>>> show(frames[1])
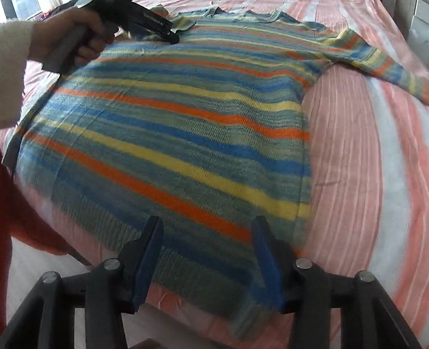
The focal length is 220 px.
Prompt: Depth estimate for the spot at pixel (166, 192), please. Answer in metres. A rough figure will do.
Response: 0.15 metres

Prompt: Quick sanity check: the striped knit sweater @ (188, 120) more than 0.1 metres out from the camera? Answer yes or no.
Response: Yes

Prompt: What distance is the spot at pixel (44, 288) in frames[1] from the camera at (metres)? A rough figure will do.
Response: 0.05 metres

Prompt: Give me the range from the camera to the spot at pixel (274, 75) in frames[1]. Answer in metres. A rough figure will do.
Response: 0.22 metres

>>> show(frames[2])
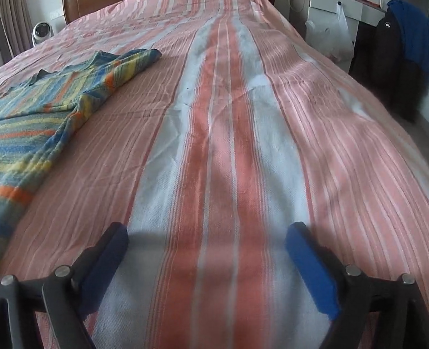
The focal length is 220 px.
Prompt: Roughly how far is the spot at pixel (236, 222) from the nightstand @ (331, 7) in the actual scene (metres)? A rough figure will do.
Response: 1.62 metres

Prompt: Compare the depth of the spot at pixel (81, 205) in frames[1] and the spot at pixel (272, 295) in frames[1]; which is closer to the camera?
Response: The spot at pixel (272, 295) in frames[1]

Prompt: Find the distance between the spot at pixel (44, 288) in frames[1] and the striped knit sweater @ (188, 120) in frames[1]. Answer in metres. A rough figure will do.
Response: 0.17 metres

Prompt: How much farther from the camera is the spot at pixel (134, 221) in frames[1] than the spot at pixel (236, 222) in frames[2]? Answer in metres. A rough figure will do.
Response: 0.03 metres

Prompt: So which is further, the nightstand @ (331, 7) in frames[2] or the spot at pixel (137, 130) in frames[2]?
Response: The nightstand @ (331, 7) in frames[2]

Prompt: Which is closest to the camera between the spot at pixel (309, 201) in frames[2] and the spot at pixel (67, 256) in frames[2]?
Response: The spot at pixel (67, 256) in frames[2]

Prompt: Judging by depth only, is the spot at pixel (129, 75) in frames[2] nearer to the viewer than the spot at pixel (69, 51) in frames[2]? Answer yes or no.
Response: Yes

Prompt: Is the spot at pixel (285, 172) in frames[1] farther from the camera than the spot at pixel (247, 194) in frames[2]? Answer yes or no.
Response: Yes

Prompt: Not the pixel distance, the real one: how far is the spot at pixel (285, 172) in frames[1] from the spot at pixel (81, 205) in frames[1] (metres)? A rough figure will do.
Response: 0.17 metres

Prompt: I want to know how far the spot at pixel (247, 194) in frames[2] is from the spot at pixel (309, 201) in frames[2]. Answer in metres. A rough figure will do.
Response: 0.04 metres

